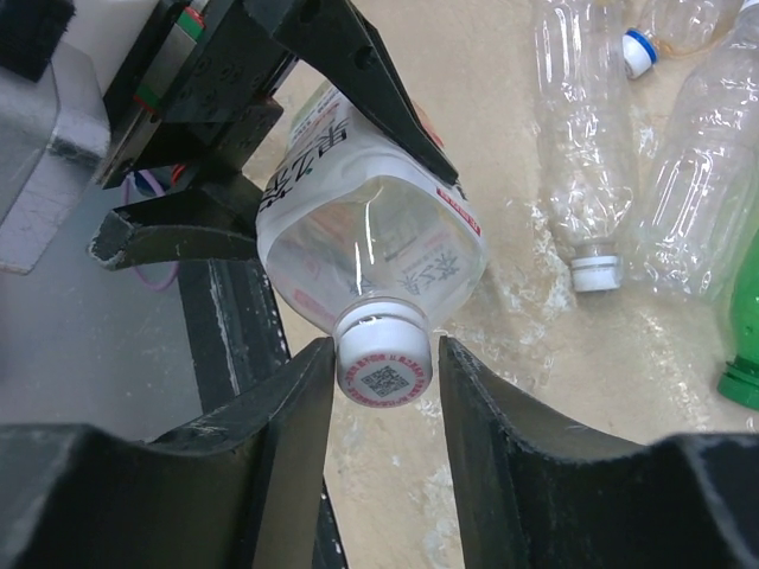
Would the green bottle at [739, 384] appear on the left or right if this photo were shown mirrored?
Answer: Left
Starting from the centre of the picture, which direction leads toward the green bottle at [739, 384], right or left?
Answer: Right
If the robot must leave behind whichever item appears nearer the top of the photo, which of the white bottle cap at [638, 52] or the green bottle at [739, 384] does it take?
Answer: The green bottle
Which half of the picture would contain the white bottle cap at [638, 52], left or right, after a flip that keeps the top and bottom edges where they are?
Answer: Left
